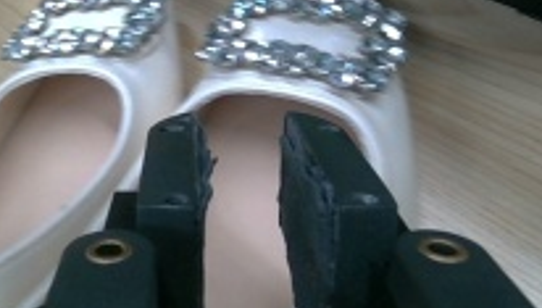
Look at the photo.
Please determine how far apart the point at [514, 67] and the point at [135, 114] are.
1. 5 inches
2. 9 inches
1
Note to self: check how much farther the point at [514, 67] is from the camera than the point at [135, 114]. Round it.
1 inch
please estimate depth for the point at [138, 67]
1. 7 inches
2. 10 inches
1
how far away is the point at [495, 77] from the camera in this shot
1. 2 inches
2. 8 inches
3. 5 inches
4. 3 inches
2
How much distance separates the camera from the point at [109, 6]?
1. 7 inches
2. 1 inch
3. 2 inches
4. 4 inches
1
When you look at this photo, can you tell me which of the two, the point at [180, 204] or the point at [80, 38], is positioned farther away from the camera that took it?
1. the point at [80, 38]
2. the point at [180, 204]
1
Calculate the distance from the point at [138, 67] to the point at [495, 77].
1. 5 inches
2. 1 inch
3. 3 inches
1
